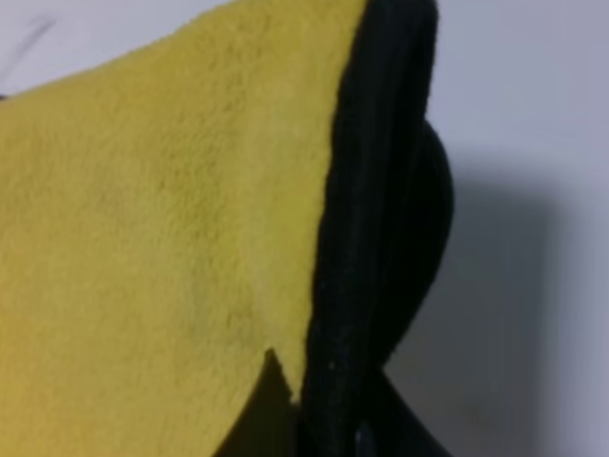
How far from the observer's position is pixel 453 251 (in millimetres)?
177

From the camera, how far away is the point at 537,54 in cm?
18.5

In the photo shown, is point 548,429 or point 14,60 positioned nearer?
point 548,429

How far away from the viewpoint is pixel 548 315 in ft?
0.56

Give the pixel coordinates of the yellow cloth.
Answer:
[146,240]

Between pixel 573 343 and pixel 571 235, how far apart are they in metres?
0.03

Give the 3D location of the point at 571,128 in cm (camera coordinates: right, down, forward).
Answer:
(7.3, -2.7, 17.9)

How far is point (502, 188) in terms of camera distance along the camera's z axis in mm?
179

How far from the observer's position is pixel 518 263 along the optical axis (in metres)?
0.17

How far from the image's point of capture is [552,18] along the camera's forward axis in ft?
0.61

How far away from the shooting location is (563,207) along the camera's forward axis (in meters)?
0.17

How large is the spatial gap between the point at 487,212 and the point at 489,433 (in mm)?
58

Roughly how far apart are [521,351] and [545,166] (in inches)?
1.99

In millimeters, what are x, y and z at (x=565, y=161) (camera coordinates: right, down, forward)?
(71, -18, 178)

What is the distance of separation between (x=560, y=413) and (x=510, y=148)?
71mm

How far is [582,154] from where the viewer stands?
17.7cm
